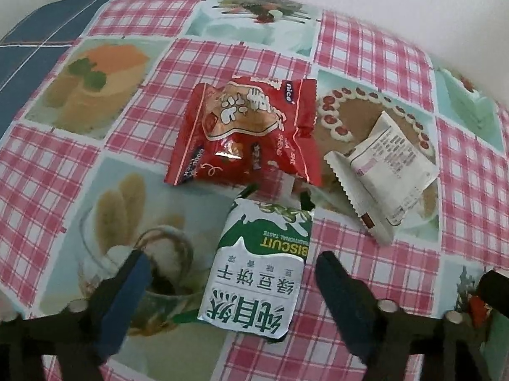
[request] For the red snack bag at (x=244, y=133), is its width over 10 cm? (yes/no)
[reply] No.
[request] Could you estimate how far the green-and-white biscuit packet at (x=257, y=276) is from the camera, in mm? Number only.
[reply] 106
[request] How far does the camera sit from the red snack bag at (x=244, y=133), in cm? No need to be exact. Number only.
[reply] 13
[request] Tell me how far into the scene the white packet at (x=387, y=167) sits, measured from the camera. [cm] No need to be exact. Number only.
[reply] 13
